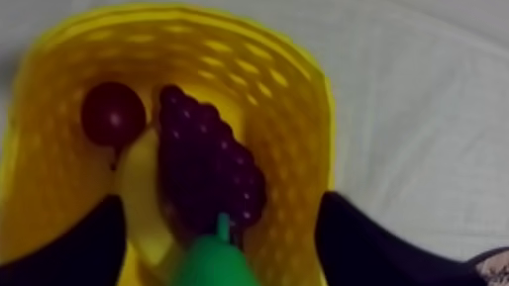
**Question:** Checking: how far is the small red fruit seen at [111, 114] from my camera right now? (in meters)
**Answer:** 0.287 meters or so.

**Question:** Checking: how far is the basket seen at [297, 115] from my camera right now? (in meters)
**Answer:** 0.252 meters or so.

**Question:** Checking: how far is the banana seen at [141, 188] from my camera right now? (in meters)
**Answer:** 0.278 meters or so.

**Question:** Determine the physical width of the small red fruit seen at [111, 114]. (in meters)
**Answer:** The small red fruit seen at [111, 114]: about 0.052 meters.

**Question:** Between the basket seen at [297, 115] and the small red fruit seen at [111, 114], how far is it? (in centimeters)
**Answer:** I'd say 13.9 centimeters.

